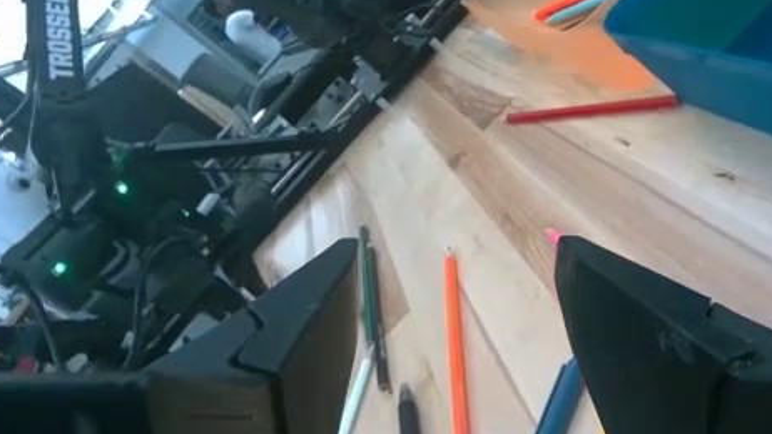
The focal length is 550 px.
If the red pencil at (655, 102) and the orange pencil at (462, 429) swapped places, which one would move rightward in the picture, the red pencil at (655, 102) or the orange pencil at (462, 429)?
Options: the red pencil | the orange pencil
-> the orange pencil
Which sits closer to the frame's left border: the red pencil at (655, 102) or the orange pencil at (462, 429)?
Options: the red pencil | the orange pencil
-> the orange pencil
